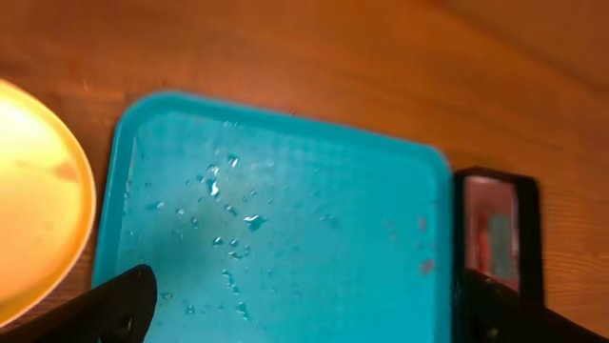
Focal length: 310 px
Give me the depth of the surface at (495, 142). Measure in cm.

It's about 53 centimeters away.

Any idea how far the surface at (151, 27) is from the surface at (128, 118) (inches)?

Best guess: 4 inches.

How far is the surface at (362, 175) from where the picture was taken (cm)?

39 centimeters, roughly.

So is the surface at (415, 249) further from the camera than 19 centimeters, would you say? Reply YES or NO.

YES.

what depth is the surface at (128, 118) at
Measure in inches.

10 inches or so.

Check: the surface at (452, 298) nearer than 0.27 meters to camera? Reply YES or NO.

NO.

